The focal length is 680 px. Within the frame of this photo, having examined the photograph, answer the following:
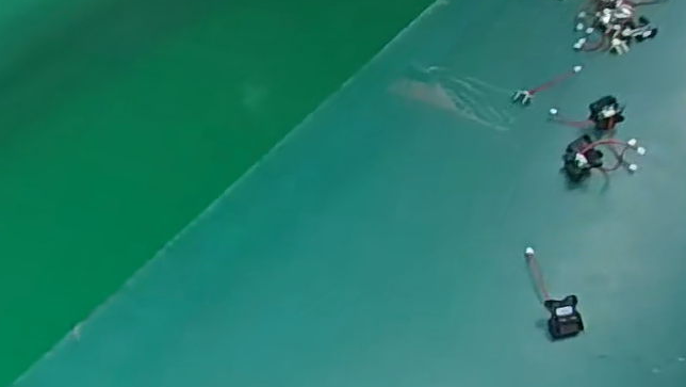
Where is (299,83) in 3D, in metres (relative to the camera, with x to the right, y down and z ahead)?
(-0.053, -0.134, 0.837)

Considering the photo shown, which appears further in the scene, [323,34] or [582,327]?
[323,34]

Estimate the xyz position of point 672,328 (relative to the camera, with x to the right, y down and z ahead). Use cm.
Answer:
(20.8, 8.5, 43.0)

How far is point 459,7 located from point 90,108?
46.9cm

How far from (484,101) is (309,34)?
12.94 inches

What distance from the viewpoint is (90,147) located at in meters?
0.850

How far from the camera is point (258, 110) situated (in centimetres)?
84.7

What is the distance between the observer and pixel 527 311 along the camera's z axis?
0.448m

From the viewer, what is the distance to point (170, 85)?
0.843m

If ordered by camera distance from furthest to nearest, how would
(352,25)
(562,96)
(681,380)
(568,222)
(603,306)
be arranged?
1. (352,25)
2. (562,96)
3. (568,222)
4. (603,306)
5. (681,380)

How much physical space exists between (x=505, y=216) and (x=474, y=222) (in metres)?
0.023

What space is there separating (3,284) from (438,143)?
0.601 m

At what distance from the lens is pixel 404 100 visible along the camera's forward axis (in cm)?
56.3

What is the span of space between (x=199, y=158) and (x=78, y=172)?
150mm

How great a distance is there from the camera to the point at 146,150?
86.1 cm

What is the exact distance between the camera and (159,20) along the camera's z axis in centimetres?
81.6

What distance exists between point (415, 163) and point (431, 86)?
78mm

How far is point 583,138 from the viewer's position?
0.514 meters

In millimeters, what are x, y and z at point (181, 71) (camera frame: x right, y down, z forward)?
(-198, -149, 839)

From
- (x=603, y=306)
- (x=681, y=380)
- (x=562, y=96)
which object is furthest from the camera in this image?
(x=562, y=96)

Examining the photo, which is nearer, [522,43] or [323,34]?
[522,43]

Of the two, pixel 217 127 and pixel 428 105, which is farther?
pixel 217 127

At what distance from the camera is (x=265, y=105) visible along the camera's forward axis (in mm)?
844
